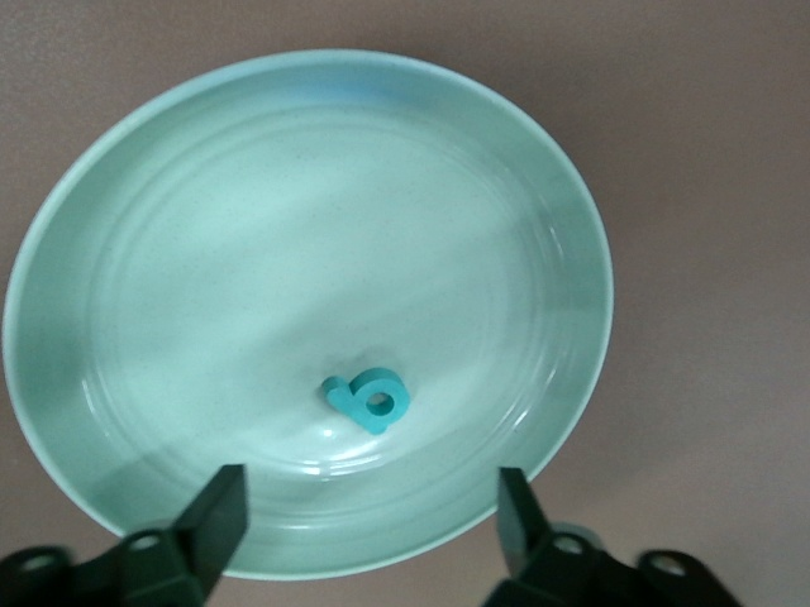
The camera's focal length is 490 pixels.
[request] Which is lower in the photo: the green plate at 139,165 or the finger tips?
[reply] the finger tips
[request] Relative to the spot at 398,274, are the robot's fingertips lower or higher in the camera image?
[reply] lower
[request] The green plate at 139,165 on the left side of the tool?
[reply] yes
